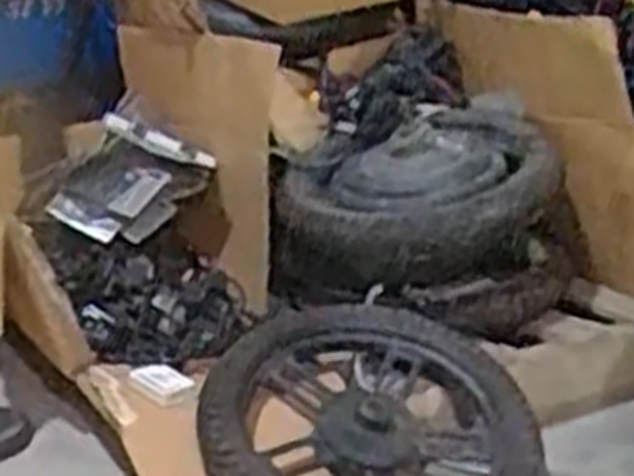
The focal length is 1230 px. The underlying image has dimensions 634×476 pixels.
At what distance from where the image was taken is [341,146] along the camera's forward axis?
1.709m

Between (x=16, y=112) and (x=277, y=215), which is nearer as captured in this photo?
(x=277, y=215)

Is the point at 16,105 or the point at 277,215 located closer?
the point at 277,215

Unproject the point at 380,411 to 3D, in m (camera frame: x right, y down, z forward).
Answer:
(0.071, 0.197, 1.426)

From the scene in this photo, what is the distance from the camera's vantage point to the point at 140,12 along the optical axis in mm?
1866

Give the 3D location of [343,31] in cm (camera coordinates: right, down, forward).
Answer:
(4.0, -31.9, 190.4)

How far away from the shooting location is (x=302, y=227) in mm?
1716

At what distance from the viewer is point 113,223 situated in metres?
1.721

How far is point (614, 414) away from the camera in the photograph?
1618 millimetres

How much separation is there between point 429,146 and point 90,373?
0.547m

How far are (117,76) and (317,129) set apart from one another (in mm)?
346

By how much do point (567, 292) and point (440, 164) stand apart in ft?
0.796

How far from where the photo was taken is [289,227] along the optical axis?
1740mm

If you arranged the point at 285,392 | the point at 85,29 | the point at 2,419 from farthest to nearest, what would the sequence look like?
the point at 85,29, the point at 2,419, the point at 285,392

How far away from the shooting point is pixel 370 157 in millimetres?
1678

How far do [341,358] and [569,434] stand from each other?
12.50 inches

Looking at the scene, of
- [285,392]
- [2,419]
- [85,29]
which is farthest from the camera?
[85,29]

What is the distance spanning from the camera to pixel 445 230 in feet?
5.338

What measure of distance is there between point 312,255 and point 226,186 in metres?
0.169

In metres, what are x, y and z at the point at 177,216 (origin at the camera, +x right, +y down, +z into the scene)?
(-0.195, -0.029, 1.721)

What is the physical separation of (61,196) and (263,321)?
0.365m

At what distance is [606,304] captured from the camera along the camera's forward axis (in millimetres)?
1690
